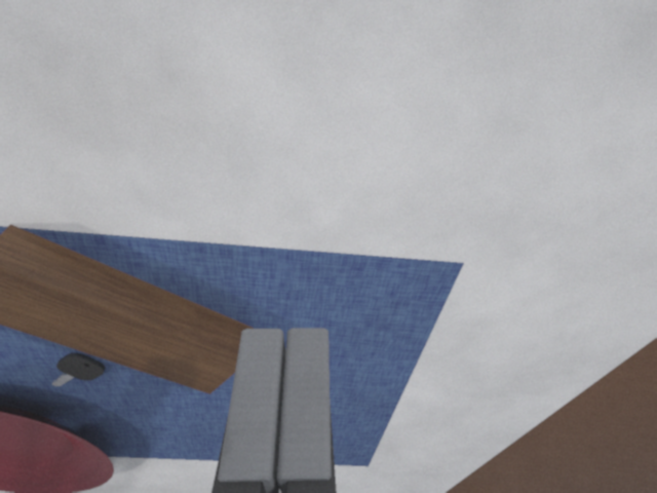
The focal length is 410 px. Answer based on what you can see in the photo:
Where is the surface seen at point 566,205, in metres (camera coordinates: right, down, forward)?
(0.115, -0.020, 0.197)

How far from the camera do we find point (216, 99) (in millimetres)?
161

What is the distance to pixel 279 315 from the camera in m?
0.252

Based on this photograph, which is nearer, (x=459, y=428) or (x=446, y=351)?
(x=446, y=351)

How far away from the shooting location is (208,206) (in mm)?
196

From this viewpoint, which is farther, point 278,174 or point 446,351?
point 446,351

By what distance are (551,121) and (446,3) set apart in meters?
0.067

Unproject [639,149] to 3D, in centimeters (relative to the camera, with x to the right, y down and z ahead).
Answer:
(13.5, -4.2, 17.7)

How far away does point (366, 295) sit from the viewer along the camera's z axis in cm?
24.0

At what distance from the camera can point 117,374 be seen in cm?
29.7

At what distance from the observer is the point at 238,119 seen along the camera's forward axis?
0.548 ft

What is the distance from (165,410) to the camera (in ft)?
1.096

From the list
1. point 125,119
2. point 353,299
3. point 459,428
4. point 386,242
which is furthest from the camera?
point 459,428

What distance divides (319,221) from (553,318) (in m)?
0.166

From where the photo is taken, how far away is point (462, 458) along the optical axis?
0.406 metres

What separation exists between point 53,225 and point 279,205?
0.374 ft

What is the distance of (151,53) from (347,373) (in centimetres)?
23.4
